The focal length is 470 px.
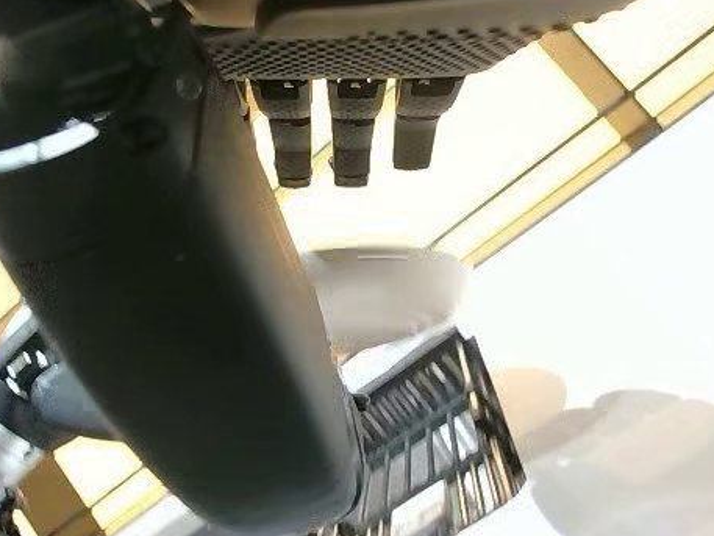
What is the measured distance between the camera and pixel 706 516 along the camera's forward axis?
225mm

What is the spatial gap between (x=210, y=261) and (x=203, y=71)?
2.3 centimetres

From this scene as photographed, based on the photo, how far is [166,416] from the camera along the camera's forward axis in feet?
0.225

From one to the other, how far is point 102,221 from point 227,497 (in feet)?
0.169

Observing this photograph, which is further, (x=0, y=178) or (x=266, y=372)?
(x=266, y=372)

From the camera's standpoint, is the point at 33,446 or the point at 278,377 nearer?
the point at 278,377

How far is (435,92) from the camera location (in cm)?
12.6

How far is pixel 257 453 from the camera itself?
3.03 inches

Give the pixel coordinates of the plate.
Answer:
(380, 283)

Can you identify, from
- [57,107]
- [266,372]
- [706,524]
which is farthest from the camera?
[706,524]

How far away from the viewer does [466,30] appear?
66 millimetres

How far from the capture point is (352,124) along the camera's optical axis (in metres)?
0.148

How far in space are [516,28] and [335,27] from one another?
0.025 metres

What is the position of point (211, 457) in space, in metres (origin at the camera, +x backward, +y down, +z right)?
(-0.074, 0.030, -0.023)

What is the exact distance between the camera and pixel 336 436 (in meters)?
0.088

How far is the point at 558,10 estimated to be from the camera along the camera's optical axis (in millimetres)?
59

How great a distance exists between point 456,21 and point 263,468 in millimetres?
73

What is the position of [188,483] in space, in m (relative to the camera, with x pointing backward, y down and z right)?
(-0.076, 0.035, -0.028)
